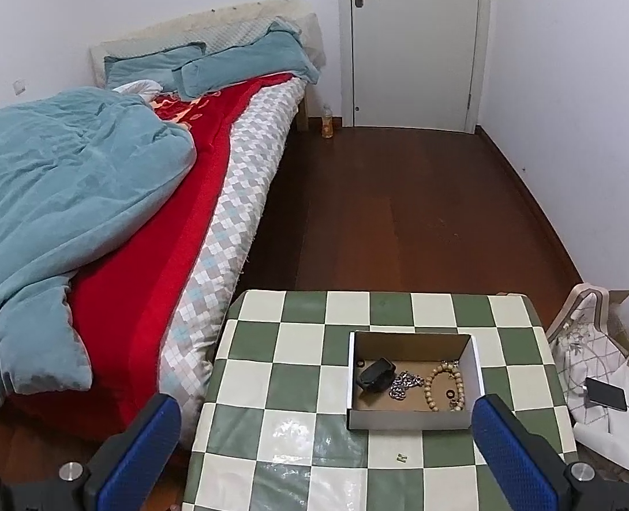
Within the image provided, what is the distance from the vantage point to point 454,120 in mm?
2237

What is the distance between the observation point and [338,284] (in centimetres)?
126.9

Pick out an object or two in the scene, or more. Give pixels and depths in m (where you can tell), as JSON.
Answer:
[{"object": "glossy bench", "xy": [298, 437], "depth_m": 0.445}, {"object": "box", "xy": [411, 420], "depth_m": 0.413}, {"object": "black clip", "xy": [374, 374], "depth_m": 0.456}, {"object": "chain", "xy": [403, 385]}, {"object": "bead bracelet", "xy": [449, 382]}]

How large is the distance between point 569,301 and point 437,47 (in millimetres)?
1838

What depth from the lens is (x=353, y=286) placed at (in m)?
1.253

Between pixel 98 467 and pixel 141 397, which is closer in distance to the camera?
pixel 98 467

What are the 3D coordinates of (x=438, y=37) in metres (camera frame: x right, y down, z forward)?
(0.761, -1.408, 1.845)

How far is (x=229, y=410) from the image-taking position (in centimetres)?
47.8

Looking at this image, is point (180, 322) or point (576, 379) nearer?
point (180, 322)

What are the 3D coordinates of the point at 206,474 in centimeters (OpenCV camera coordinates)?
(-15.3, 29.7, 40.3)

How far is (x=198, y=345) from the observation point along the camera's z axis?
57.8 cm

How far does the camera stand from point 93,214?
2.168ft

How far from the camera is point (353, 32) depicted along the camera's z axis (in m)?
1.896

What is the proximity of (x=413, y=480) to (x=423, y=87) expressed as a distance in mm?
2318

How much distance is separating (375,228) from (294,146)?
37.27 inches

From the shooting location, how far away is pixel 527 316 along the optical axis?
1.865 feet

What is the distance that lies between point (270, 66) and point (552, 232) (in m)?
1.644

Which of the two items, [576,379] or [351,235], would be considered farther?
[351,235]
